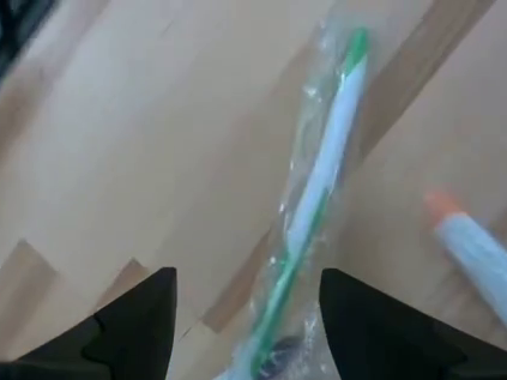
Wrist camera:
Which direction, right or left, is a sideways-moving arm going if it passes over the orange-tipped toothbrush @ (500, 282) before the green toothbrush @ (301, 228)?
left

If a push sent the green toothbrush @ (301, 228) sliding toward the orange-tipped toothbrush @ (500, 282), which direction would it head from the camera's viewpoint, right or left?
right

